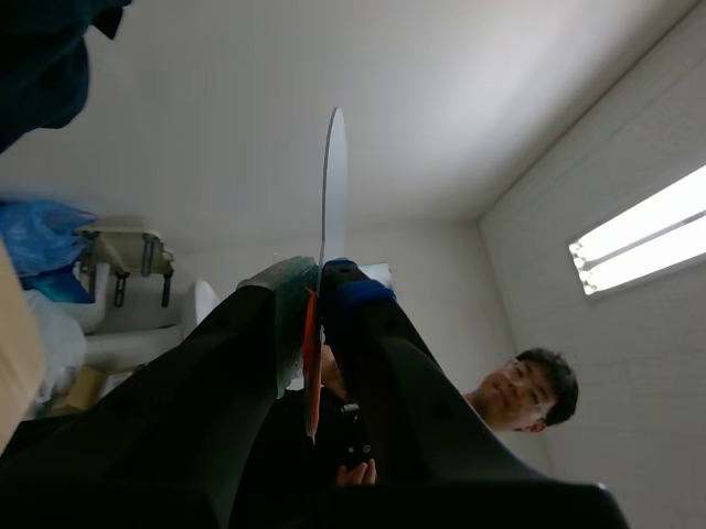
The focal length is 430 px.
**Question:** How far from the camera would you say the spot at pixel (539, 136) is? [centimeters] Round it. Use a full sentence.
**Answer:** The distance between the lens and the spot at pixel (539, 136) is 193 centimeters.

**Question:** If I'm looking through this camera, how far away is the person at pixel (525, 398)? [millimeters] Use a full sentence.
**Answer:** The person at pixel (525, 398) appears at a camera distance of 1076 millimeters.

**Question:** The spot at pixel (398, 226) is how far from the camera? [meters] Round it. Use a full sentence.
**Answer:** In camera coordinates, the spot at pixel (398, 226) has a depth of 2.59 meters.

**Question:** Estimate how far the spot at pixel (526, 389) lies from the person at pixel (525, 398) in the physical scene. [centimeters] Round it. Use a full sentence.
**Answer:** The Euclidean distance from the person at pixel (525, 398) to the spot at pixel (526, 389) measures 2 centimeters.

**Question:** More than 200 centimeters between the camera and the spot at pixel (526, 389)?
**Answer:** no

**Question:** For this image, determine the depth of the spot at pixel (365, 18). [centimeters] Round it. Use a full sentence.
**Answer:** From the lens, the spot at pixel (365, 18) is about 121 centimeters away.

